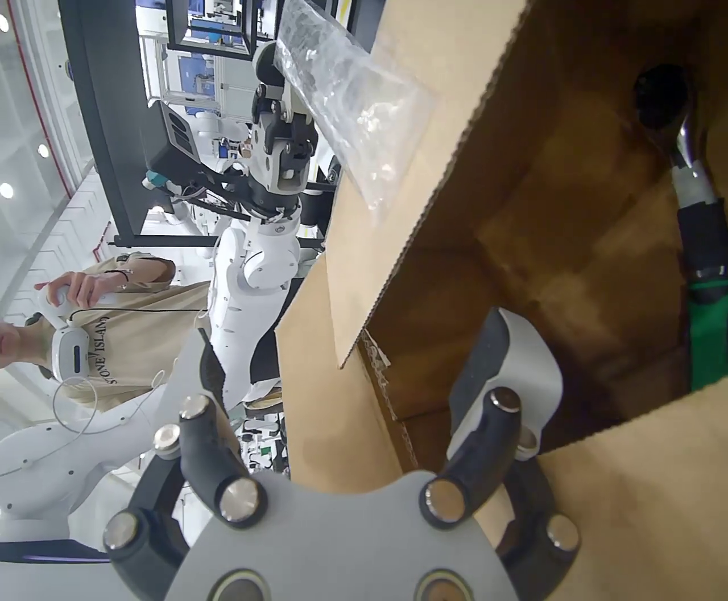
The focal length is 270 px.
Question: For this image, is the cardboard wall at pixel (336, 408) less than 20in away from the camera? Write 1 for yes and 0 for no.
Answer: 1

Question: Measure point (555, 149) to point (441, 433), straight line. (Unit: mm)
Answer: 198mm.

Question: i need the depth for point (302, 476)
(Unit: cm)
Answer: 20cm.

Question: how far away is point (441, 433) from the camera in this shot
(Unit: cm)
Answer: 15cm.

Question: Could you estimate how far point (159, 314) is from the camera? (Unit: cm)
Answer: 72cm.

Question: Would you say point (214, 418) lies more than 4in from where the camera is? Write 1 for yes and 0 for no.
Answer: 0

